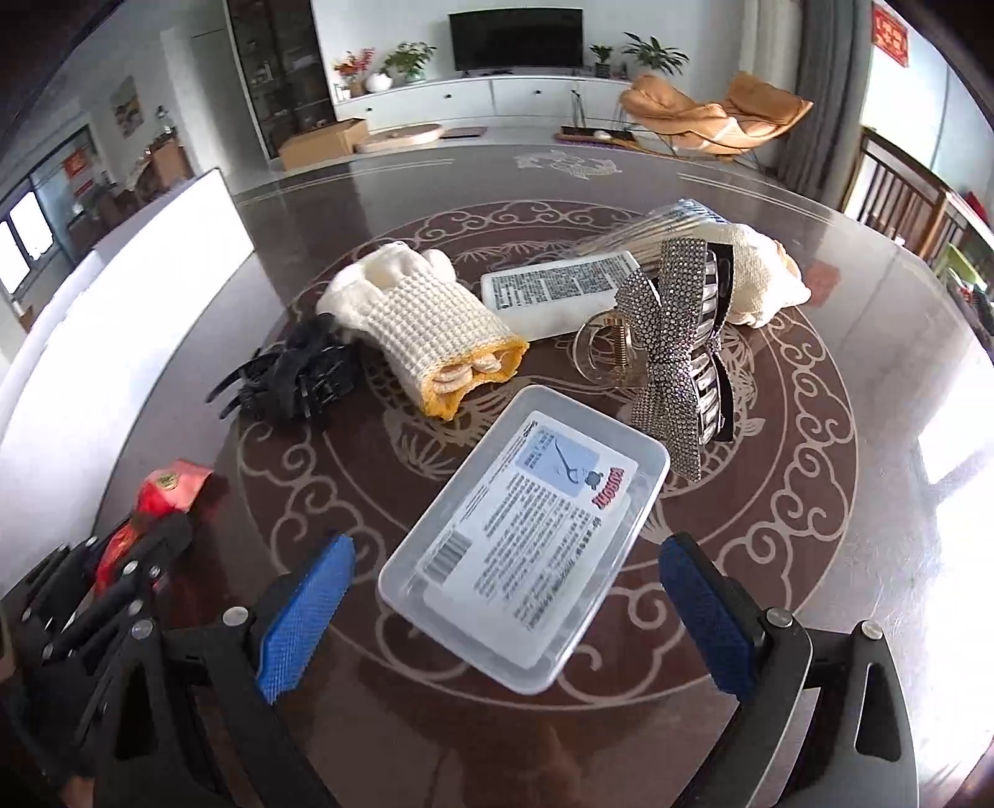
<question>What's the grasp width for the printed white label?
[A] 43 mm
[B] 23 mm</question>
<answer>A</answer>
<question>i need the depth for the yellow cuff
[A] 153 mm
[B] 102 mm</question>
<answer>A</answer>
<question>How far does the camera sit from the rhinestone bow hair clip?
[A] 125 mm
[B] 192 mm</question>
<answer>A</answer>
